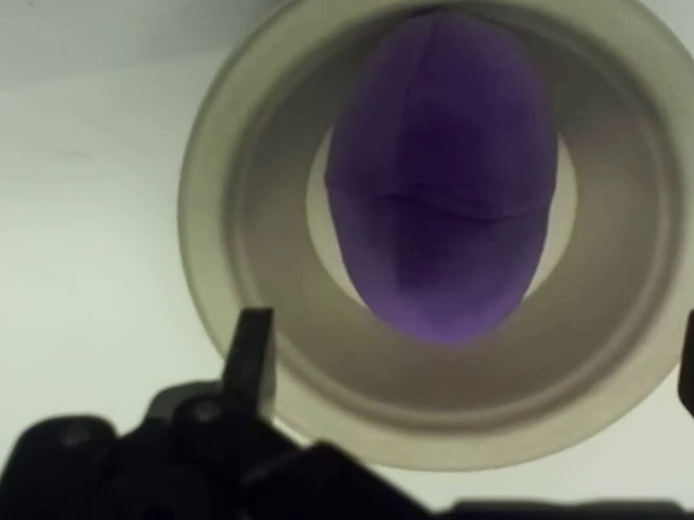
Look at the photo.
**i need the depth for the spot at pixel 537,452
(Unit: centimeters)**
24.2

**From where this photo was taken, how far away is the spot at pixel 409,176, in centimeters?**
18.1

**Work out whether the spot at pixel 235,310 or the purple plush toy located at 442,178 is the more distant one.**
spot at pixel 235,310

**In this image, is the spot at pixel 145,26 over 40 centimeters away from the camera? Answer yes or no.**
No

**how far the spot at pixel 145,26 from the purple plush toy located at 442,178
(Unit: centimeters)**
11.8

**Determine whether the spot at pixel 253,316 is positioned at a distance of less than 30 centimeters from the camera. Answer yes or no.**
Yes

